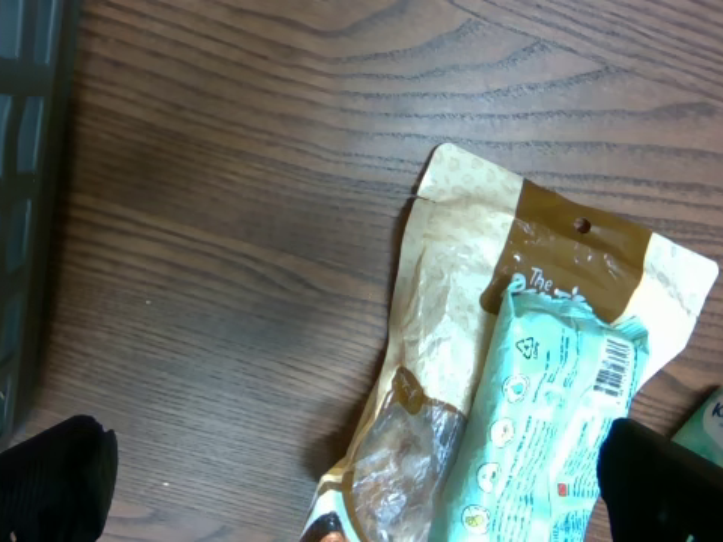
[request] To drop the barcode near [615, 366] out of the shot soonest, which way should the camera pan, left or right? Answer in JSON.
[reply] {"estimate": "left"}
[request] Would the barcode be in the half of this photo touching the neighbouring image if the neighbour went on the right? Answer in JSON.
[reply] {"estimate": "yes"}
